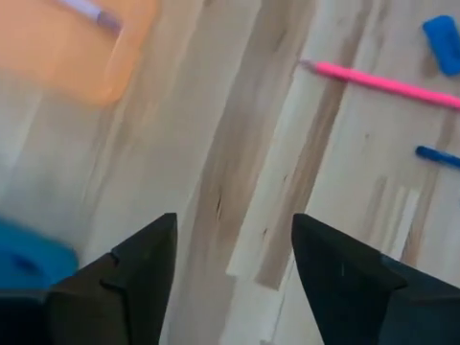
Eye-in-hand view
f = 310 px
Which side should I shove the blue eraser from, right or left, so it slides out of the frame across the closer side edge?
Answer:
left
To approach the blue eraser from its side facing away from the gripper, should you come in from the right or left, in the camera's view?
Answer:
right
